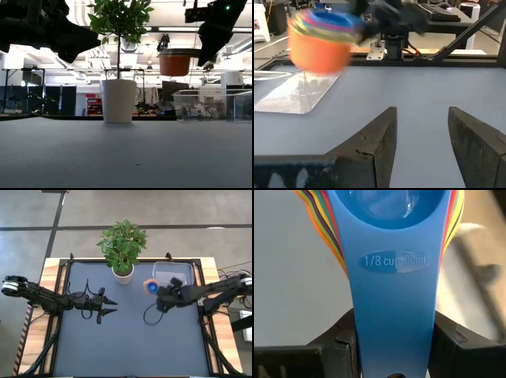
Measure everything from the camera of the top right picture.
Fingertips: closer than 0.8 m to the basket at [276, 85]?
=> Yes
